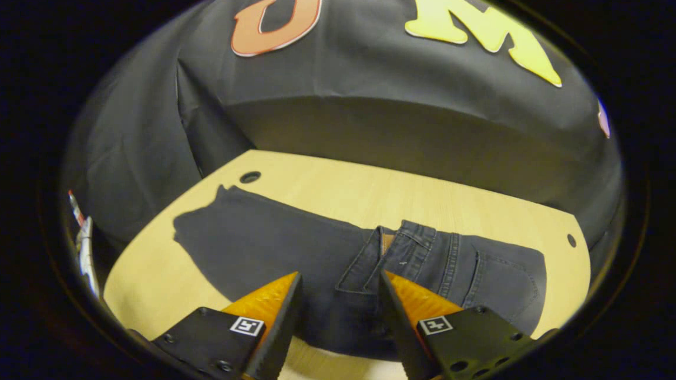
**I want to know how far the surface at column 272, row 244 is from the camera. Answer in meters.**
0.225 meters.

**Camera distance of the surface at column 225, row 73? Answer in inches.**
The surface at column 225, row 73 sits about 12.8 inches away.

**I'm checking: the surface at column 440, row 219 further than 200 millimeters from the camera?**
Yes.

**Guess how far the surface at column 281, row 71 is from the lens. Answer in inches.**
Roughly 12.3 inches.

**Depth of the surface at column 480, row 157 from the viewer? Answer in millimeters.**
Estimated at 292 millimeters.

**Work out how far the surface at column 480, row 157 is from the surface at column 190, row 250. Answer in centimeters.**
Just about 54.7 centimeters.

